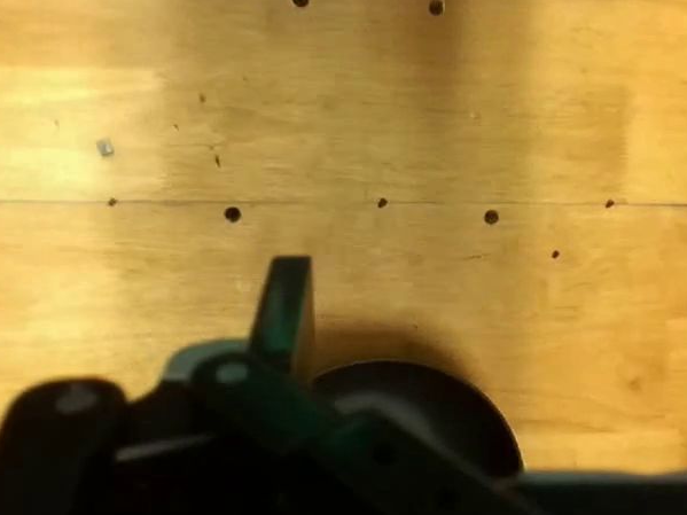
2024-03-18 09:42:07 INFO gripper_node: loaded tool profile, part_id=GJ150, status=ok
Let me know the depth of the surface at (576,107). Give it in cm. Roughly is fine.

54

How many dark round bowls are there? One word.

One

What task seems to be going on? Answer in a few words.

Reaching toward a dark bowl

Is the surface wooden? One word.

Yes

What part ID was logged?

The logged part ID is GJ150.

